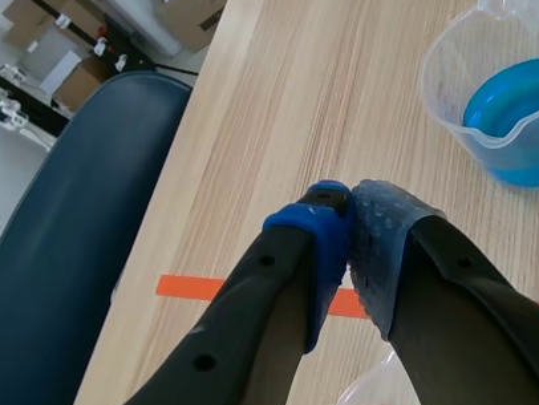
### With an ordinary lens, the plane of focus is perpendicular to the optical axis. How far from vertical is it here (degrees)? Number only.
41

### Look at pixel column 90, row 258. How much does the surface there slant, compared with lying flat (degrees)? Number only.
75

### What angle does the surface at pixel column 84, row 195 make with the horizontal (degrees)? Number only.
53

